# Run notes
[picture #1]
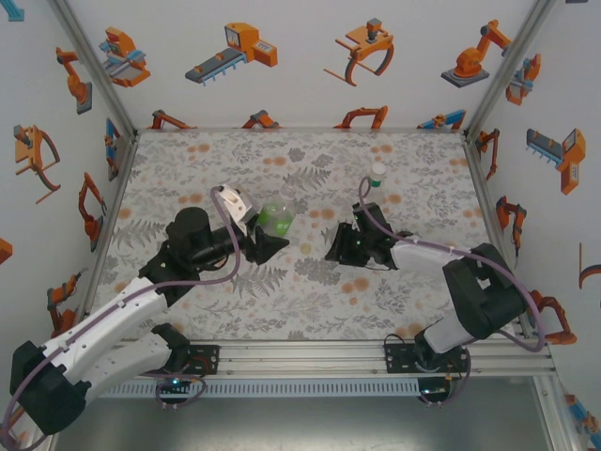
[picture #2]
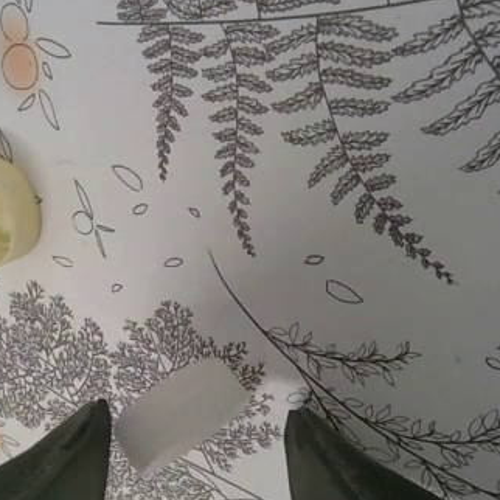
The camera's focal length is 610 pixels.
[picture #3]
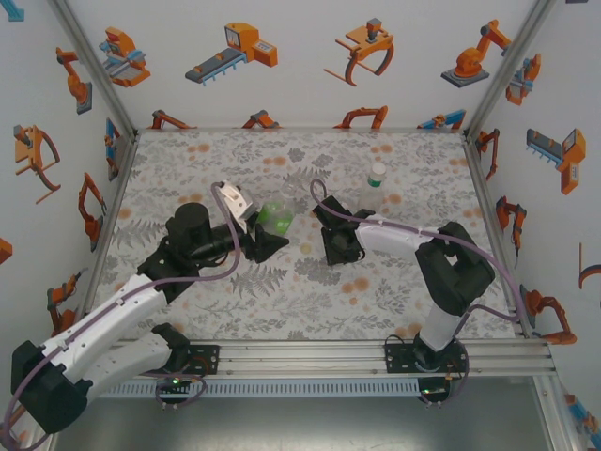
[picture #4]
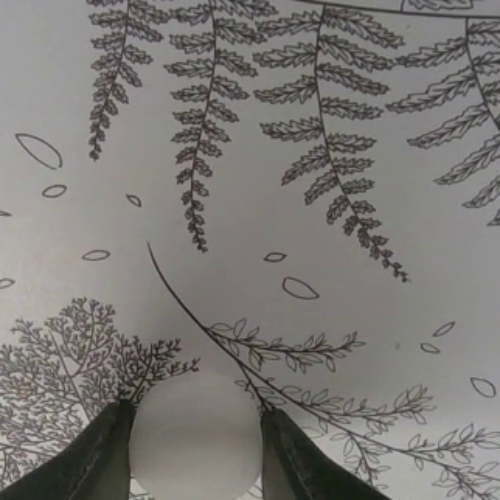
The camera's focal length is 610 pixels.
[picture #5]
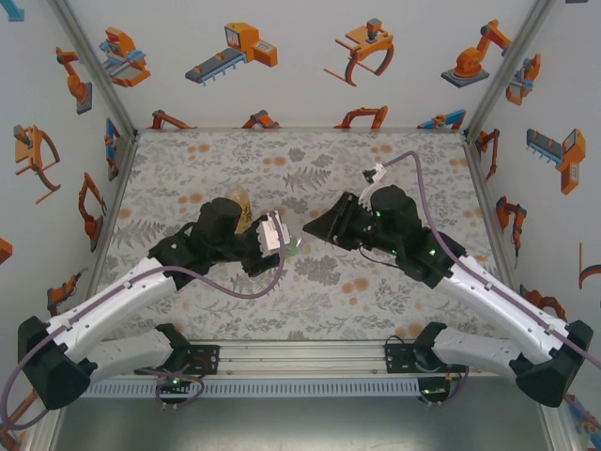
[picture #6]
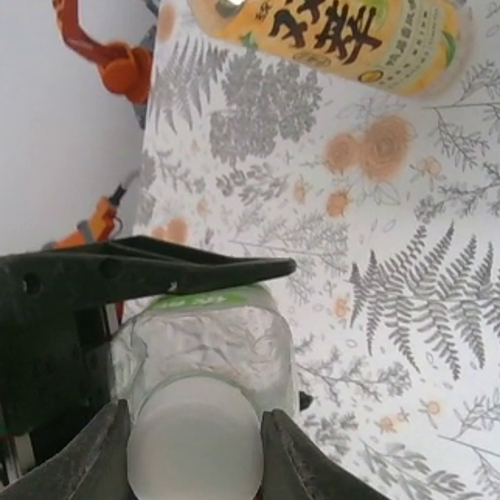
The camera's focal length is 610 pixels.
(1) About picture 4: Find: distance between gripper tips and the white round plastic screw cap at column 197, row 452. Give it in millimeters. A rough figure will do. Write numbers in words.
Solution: thirteen millimetres
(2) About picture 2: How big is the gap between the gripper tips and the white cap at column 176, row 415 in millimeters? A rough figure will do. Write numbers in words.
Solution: thirteen millimetres
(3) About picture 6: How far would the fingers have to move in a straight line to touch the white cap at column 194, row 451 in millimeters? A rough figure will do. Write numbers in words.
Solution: ten millimetres
